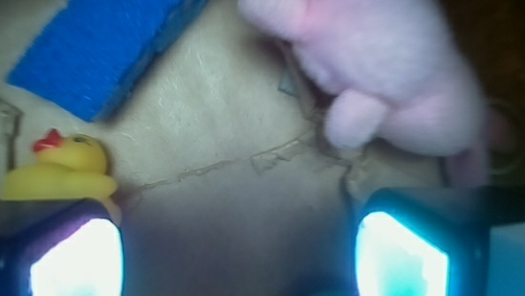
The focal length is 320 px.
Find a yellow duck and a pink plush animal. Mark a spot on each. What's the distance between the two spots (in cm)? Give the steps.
Yellow duck: at (63, 170), depth ≈ 8.3 cm
Pink plush animal: at (378, 56), depth ≈ 7.3 cm
Difference across the image ≈ 8.4 cm
Depth difference = 8.3 - 7.3 = 1.0 cm
Total distance = √(difference across the image² + depth difference²) = √(8.4² + 1.0²) = 8.5 cm
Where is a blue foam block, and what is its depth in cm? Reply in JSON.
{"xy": [119, 13], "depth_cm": 9.3}
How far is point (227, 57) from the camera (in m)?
0.114
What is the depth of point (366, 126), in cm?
7.9
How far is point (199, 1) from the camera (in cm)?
10.8
